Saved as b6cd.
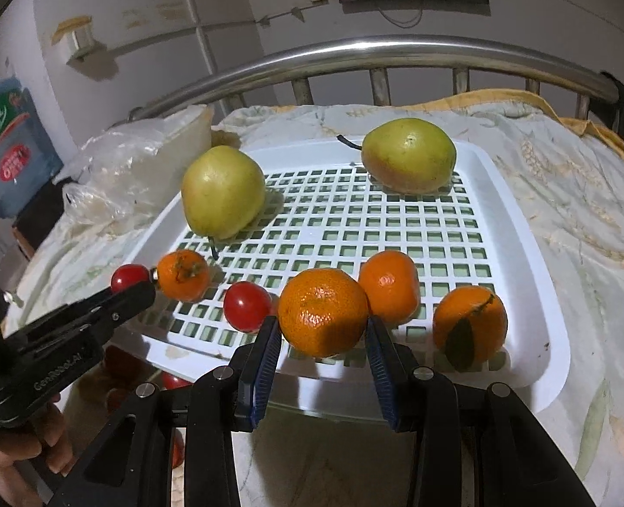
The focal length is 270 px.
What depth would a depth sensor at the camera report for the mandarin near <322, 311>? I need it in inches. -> I'd estimate 4in.
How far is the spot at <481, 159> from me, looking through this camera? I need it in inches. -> The spot at <481, 159> sits about 8in away.
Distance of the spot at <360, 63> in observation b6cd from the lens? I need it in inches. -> 14in or so.
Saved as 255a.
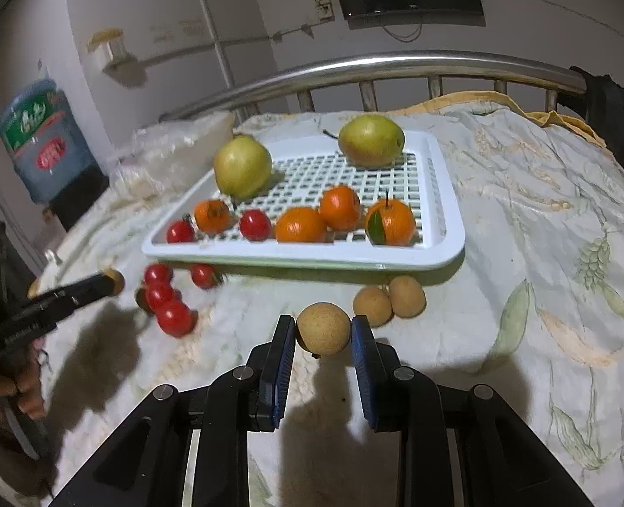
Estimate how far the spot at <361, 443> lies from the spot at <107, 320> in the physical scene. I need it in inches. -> approx 11in
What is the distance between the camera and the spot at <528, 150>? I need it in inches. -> Around 11in.
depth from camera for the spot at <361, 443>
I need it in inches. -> Approximately 4in.
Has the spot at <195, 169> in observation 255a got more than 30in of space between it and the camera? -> no
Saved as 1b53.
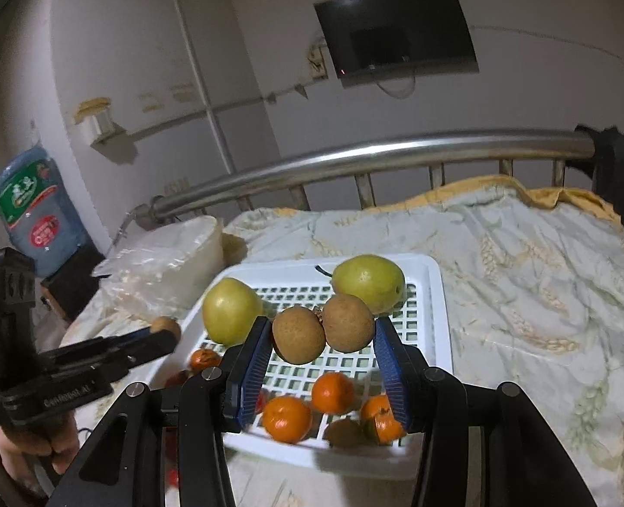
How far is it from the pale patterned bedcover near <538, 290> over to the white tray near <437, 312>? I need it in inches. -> Looks like 6in.
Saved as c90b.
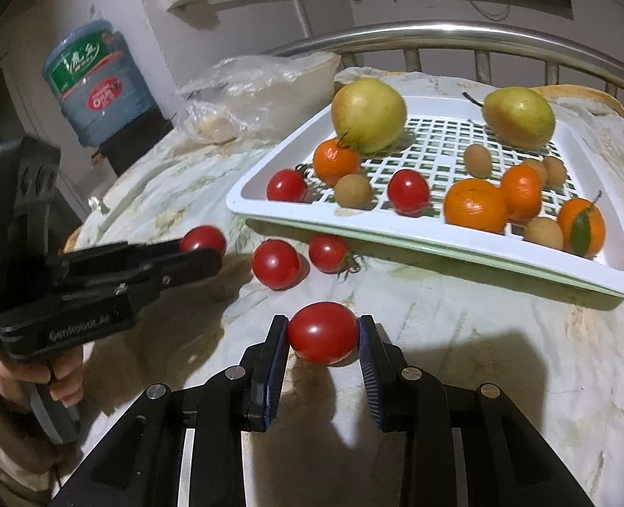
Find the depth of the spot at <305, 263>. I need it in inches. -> About 7in from the camera.
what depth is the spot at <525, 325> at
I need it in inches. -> It's 4in away.
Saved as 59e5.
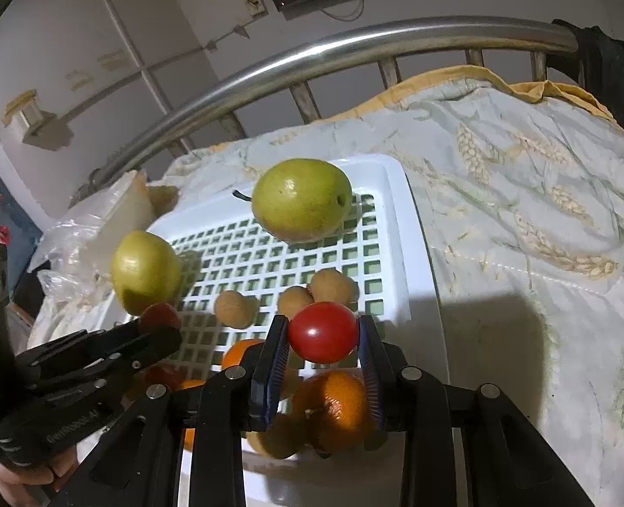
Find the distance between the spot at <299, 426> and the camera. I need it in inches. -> Roughly 4in from the viewpoint.
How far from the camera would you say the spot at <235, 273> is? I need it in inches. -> It's 9in away.
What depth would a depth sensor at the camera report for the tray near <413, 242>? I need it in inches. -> Maybe 6in.
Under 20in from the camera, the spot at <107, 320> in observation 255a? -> yes
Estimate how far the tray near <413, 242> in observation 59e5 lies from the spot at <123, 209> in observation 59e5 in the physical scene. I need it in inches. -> Roughly 13in in a straight line.
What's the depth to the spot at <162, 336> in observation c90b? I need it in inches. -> Somewhere near 7in.
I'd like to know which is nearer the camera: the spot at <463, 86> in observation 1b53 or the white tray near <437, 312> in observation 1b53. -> The white tray near <437, 312> in observation 1b53 is nearer.
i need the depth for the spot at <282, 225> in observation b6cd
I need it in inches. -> I'd say 9in.
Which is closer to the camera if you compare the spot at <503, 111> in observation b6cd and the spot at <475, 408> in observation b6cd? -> I'd say the spot at <475, 408> in observation b6cd.
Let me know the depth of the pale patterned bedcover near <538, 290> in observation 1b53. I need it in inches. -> About 9in from the camera.
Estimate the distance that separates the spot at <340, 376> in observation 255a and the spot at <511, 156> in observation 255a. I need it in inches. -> Just about 14in.
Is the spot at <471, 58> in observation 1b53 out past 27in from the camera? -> yes
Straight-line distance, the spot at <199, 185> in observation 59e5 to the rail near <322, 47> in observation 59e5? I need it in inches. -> Roughly 11in in a straight line.
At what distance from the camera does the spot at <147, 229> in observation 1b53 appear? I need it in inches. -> Somewhere near 29in.
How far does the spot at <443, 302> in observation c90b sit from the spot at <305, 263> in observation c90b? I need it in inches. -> Somewhere around 4in.
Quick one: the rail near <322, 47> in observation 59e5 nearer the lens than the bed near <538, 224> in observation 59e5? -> no
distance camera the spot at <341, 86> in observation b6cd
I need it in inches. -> That's 47in.
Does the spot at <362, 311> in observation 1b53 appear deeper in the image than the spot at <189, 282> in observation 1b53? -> no
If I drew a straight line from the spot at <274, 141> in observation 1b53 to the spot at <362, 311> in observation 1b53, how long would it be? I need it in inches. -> roughly 64in
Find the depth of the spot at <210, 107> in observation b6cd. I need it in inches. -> I'd say 12in.
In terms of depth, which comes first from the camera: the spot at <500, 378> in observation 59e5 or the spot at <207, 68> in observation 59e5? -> The spot at <500, 378> in observation 59e5 is the nearer one.
